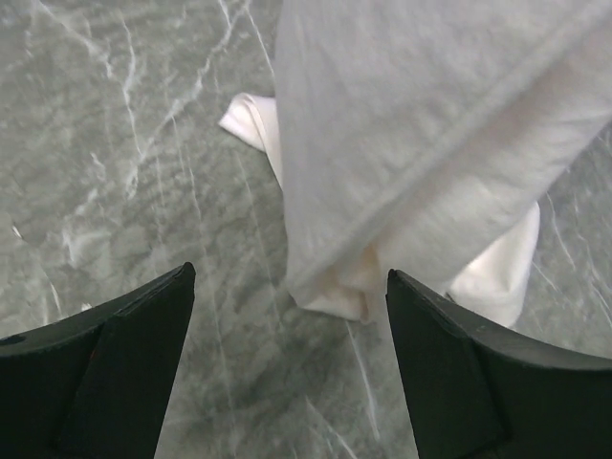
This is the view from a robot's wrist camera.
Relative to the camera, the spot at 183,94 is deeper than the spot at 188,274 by 113mm.
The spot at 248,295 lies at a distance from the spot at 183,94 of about 146mm.
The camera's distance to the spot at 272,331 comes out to 216mm.
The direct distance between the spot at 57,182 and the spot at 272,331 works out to 148mm.
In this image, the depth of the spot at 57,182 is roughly 210mm.
